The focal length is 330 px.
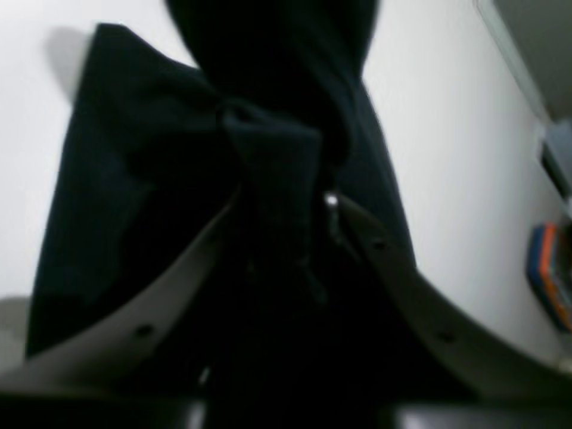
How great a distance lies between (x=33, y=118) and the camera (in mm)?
150

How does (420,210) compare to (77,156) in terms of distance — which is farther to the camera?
(420,210)

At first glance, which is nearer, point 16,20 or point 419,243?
point 16,20

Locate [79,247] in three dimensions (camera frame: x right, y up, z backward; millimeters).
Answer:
(-92, -15, -147)

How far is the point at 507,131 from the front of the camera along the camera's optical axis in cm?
49.1

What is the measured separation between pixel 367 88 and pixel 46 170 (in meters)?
0.254

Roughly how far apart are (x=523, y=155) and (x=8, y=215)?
65.1 cm

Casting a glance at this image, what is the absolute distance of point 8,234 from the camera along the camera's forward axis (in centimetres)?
14.4

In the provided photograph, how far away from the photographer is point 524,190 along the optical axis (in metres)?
0.526

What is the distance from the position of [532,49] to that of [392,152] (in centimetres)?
42.2

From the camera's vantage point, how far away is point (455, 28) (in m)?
0.398

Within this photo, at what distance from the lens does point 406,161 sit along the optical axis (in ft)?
1.090

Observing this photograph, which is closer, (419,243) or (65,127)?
(65,127)

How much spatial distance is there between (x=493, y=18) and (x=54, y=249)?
1.981 feet

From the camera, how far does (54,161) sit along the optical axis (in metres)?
0.153

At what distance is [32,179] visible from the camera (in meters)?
0.149

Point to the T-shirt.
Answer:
(119, 196)

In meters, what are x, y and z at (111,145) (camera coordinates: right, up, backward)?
(-0.082, 0.033, -0.156)
